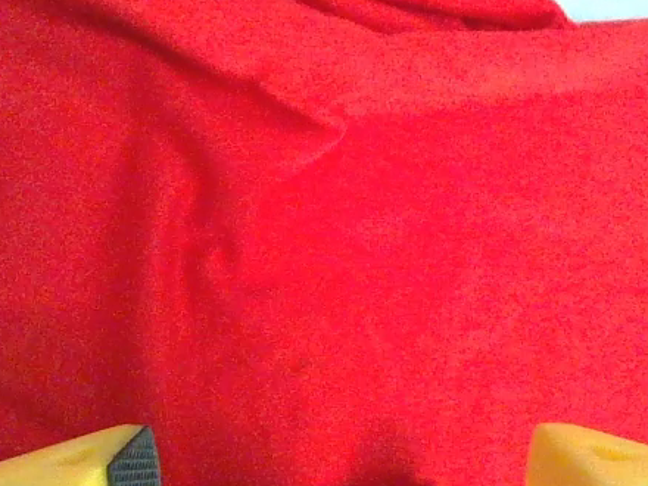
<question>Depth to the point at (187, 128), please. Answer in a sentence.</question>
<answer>The distance between the lens and the point at (187, 128) is 6.1 in.</answer>
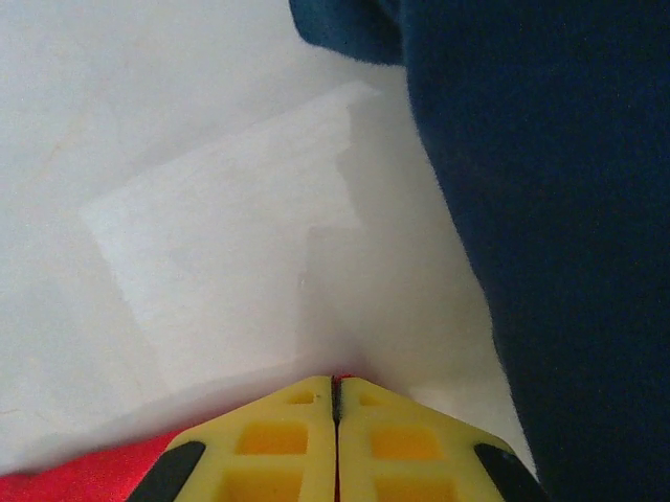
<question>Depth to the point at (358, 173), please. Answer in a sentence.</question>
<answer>The distance between the lens and the point at (358, 173) is 3.4 in.</answer>
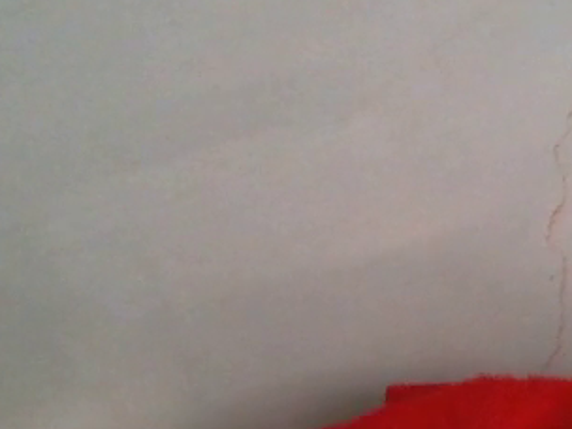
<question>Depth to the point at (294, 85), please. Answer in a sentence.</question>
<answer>The distance between the lens and the point at (294, 85) is 6.1 in.</answer>
